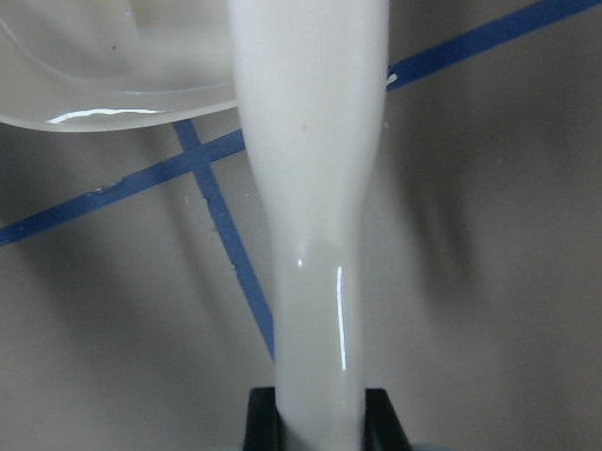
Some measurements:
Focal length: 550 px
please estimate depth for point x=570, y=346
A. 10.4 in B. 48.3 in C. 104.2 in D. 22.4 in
A.
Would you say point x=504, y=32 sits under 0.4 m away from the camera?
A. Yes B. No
A.
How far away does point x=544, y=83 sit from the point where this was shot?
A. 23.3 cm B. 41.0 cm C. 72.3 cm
A.
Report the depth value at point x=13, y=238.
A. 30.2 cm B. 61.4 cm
A.
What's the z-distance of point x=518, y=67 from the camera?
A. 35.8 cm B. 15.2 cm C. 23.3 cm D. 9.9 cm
C.
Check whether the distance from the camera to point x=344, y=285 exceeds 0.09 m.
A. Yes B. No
A.
